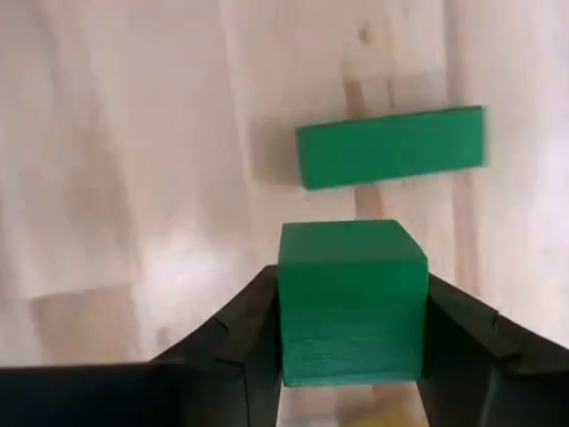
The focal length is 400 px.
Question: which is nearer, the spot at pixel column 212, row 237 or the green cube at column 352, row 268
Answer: The green cube at column 352, row 268

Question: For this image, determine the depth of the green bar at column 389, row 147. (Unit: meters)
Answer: 0.154 m

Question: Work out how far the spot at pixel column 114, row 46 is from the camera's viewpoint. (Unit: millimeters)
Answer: 151 mm

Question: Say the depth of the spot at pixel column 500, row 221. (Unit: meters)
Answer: 0.180 m

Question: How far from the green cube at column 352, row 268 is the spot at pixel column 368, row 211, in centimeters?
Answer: 9.6 cm

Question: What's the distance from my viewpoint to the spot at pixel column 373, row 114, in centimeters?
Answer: 16.5 cm

